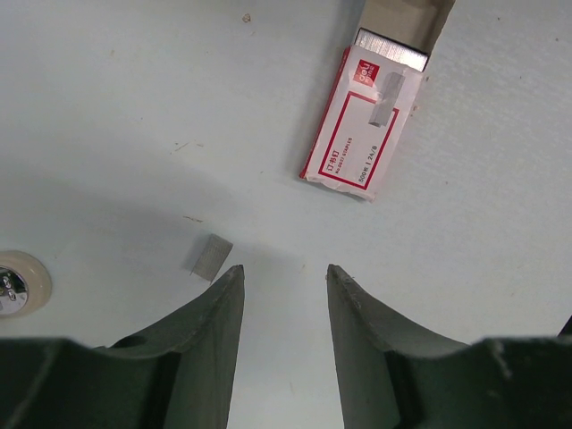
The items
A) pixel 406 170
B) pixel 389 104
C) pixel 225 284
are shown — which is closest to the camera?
pixel 225 284

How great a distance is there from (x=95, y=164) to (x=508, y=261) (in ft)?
0.763

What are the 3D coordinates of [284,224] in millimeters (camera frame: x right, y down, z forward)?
(-2, 4, 188)

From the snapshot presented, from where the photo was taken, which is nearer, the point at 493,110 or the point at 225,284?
the point at 225,284

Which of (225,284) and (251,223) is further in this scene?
(251,223)

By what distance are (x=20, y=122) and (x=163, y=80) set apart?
74 mm

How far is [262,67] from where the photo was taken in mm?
167

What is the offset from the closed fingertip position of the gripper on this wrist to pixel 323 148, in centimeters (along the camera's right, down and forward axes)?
(1.9, -5.1, 2.0)

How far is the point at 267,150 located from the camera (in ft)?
0.583

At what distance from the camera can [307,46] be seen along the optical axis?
16.6 centimetres

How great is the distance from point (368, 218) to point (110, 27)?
0.157 m

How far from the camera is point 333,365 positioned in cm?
21.2

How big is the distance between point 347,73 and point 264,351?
15.9 cm

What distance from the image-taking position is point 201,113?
17.1cm

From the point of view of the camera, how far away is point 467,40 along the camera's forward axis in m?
0.168

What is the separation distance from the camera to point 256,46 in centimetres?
16.5

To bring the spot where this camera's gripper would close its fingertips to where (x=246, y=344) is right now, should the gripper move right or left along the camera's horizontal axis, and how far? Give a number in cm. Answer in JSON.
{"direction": "left", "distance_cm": 2.3}

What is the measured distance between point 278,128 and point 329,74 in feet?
0.117

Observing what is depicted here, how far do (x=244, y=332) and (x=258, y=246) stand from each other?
5.4 cm

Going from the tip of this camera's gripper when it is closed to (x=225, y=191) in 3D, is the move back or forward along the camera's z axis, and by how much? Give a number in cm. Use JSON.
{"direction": "forward", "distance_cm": 3.3}

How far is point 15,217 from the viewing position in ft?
0.594

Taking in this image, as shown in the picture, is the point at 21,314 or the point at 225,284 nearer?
the point at 225,284

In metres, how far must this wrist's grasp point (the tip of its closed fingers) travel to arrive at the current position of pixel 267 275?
0.049

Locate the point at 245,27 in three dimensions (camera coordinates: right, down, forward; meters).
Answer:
(-0.020, -0.089, 0.163)

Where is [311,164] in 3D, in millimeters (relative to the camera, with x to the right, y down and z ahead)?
(11, -26, 171)

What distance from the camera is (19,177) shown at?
176 millimetres

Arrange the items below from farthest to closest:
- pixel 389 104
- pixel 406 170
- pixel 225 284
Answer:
pixel 406 170 → pixel 389 104 → pixel 225 284
